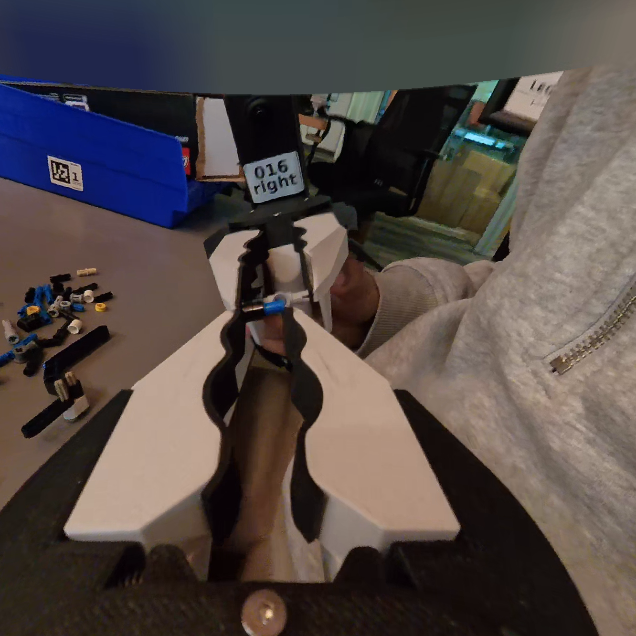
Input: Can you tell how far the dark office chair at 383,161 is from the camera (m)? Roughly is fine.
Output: I'd say 2.22 m.
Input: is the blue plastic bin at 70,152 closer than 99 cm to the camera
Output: yes
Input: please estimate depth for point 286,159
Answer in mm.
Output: The depth is 275 mm.
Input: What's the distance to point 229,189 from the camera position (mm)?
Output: The depth is 827 mm.
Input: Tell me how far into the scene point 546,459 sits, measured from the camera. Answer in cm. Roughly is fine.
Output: I'd estimate 15 cm.
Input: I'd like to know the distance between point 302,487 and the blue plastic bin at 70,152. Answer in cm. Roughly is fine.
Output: Estimated: 49 cm.
